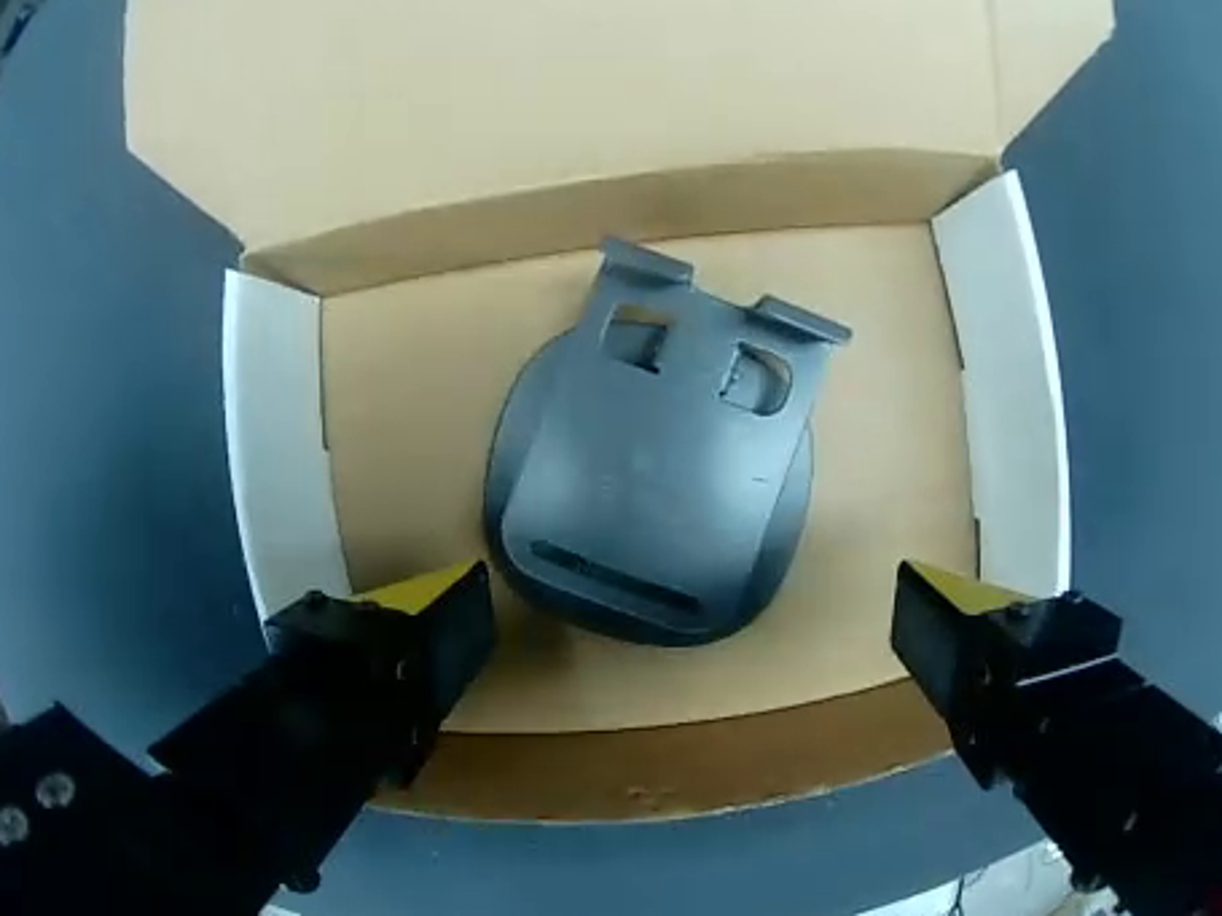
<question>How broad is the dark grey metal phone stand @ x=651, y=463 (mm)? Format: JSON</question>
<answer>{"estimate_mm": 85}</answer>
